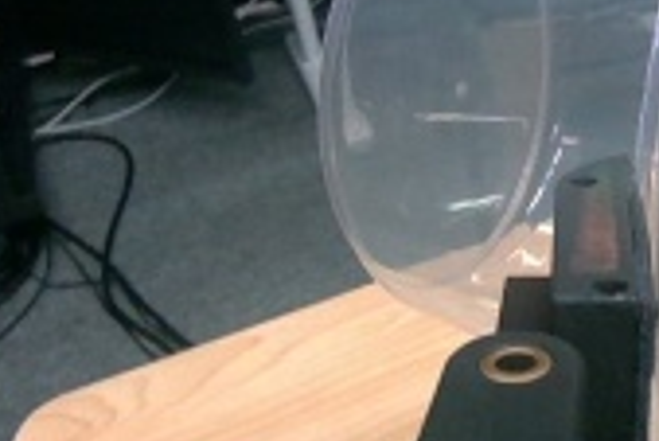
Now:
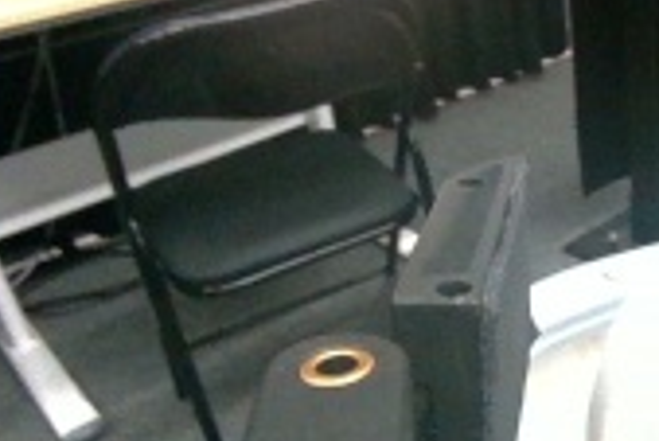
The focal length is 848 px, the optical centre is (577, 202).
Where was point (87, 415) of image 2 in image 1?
[362, 133]
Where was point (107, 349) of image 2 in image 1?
[387, 77]
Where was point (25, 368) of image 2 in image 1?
[313, 83]
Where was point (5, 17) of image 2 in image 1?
out of view
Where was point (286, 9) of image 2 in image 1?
out of view
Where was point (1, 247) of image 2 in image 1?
out of view
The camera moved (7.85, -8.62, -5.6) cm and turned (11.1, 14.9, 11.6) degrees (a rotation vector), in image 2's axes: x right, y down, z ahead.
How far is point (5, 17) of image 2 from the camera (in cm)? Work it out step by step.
Same point in image 1: out of view, so can't triangulate
Depth by eye ≈ 115.5 cm
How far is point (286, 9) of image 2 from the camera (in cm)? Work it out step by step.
Same point in image 1: out of view, so can't triangulate
Depth by eye ≈ 99.5 cm
